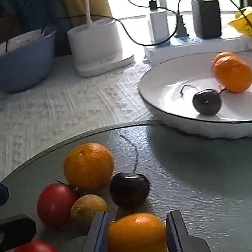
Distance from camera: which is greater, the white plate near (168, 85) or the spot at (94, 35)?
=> spot at (94, 35)
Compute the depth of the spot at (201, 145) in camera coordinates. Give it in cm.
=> 20.4
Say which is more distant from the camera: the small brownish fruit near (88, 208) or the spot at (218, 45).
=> spot at (218, 45)
